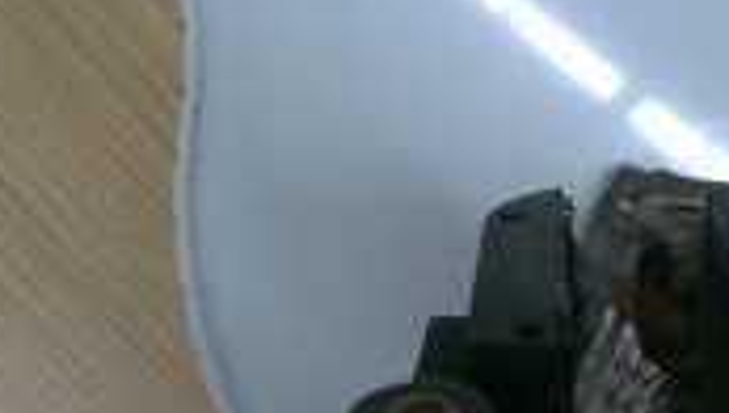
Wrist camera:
Tell me whether the spot at pixel <524, 364> is closer to the camera than the spot at pixel <297, 69>.
=> Yes.
Work out which of the spot at pixel <541, 288> and the spot at pixel <229, 153> is closer to the camera. Tell me briefly.
=> The spot at pixel <541, 288> sits closer.
Find the depth of the spot at pixel <128, 410>. A rough figure will do. Tell me briefly.
=> Somewhere near 16 cm.
